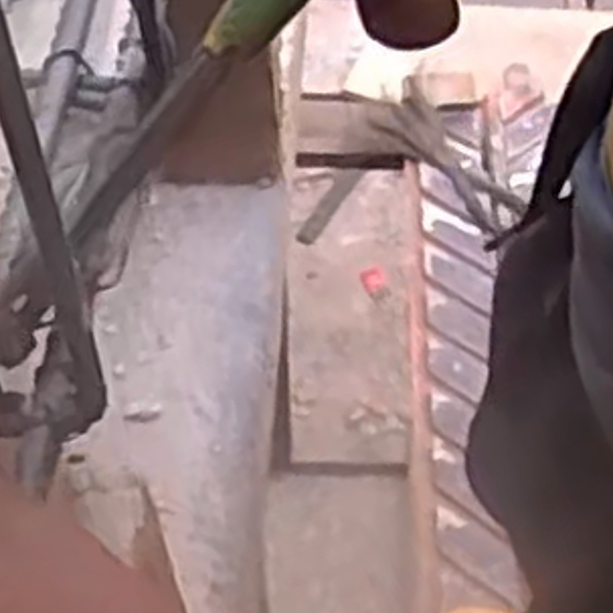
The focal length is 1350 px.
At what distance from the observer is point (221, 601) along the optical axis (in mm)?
682

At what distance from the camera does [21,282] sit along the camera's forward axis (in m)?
0.402

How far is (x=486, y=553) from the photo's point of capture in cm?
146.2

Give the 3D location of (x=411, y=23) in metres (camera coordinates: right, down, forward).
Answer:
(0.031, -0.084, 0.398)

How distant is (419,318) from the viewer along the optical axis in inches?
67.97

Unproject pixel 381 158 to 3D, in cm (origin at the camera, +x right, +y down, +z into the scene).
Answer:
(10.9, -21.5, 195.5)

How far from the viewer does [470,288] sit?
5.813 feet

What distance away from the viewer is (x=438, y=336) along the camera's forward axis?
171.0cm

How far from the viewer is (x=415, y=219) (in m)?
1.881

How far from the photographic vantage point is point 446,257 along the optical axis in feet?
5.899

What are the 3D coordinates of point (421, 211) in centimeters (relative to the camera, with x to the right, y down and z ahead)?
(16.2, -13.3, 188.4)

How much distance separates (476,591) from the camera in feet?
4.675
